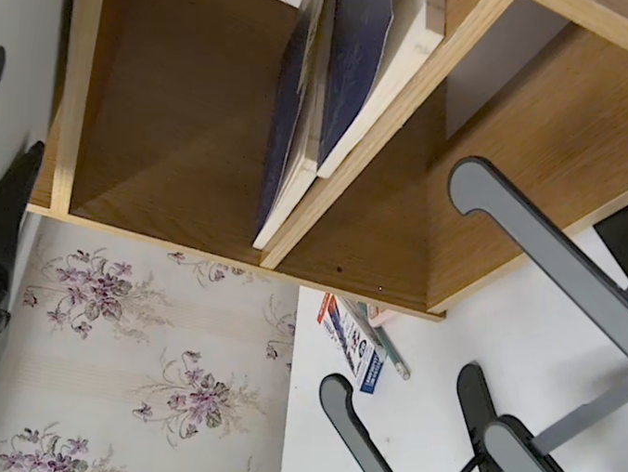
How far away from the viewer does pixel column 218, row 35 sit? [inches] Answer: 21.9in
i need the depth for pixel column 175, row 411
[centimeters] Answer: 87.6cm
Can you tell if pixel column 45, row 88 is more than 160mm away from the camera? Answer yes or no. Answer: yes
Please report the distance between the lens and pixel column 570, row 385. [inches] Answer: 15.0in
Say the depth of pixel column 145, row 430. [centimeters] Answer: 85.2cm
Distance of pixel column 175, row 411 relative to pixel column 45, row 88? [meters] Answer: 0.644m
